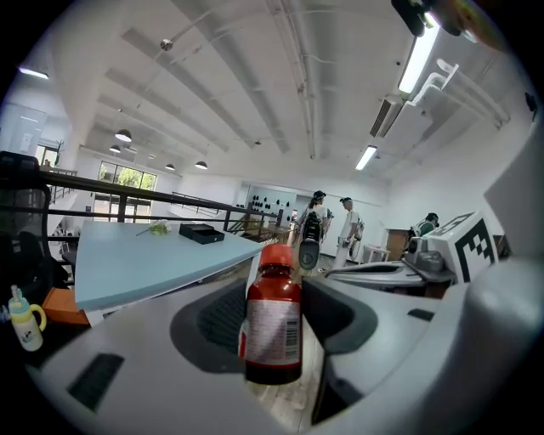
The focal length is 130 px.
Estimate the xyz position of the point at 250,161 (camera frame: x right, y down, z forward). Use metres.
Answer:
(-0.972, -2.455, 5.317)

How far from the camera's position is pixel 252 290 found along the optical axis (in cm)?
9.0

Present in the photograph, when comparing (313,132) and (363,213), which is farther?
(363,213)

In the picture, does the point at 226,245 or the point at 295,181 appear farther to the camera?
the point at 295,181

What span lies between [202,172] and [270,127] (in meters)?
4.332

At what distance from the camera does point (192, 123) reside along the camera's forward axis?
3.475 metres

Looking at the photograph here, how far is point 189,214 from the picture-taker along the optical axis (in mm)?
5766

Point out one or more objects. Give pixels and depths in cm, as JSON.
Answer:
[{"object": "small bottle", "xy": [273, 316], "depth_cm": 7.6}]

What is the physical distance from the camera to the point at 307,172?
461.1 centimetres

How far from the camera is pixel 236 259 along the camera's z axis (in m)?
0.776

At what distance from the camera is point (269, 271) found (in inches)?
3.96

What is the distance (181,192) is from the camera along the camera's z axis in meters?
6.119

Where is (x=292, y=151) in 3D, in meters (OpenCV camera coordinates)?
(0.803, -2.635, 4.743)

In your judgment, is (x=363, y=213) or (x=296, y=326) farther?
(x=363, y=213)

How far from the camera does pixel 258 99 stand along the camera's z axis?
2.442m

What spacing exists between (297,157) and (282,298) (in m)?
5.292

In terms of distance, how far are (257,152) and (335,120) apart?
11.569ft

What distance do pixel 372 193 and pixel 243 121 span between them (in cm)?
503.3
